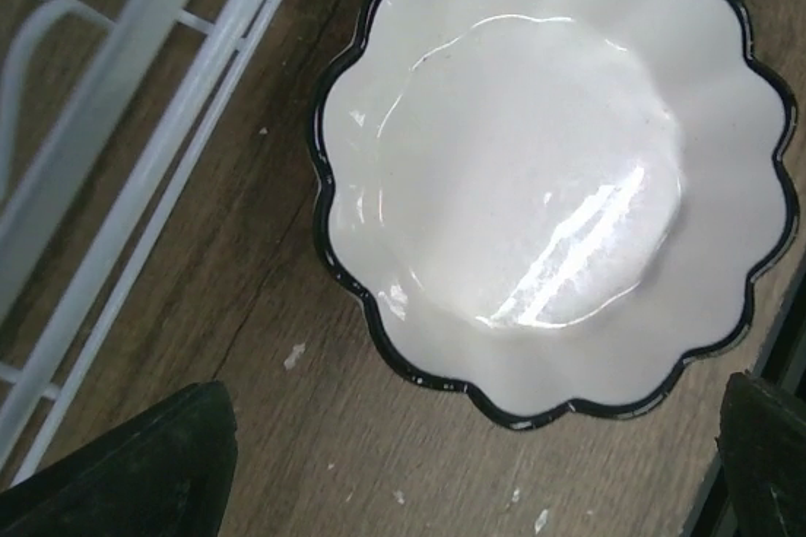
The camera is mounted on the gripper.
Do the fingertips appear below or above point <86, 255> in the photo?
Below
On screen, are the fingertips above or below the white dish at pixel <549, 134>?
Below
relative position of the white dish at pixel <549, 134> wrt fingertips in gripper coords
2.5 centimeters right / 1.2 centimeters up / 11.3 centimeters forward
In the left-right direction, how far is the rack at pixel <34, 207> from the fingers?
13.2 centimeters left
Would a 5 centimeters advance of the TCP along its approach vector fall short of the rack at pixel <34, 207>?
Yep
